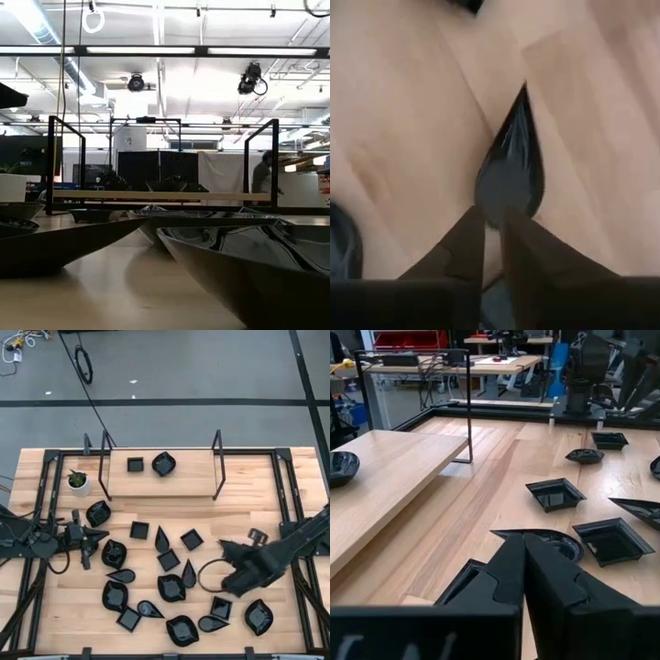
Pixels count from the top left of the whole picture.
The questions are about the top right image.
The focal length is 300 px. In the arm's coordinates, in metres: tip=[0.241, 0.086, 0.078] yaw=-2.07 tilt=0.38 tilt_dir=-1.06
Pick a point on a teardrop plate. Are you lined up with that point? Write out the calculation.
Teardrop plate: at (510, 165)
Going straight down, the gripper lands at: (452, 188)
Offset right in the picture ≈ 0.037 m
Offset up in the picture ≈ 0.017 m
Picture right, in the arm's axes = (cos(yaw), sin(yaw)) = (cos(-2.07), sin(-2.07)) = (-0.479, -0.878)
Picture up, in the arm's axes = (-sin(yaw), cos(yaw)) = (0.878, -0.479)
Move = offset right × picture right + offset up × picture up = 0.037 × (-0.479, -0.878) + 0.017 × (0.878, -0.479) = (-0.003, -0.041) m
Goal = tip + move = (0.241, 0.086) + (-0.003, -0.041) = (0.238, 0.045) m
Length of the move = √((-0.003)² + (-0.041)²) = 0.041 m
Lined up (within 0.02 m)? 0.041 ≥ 0.02, so no
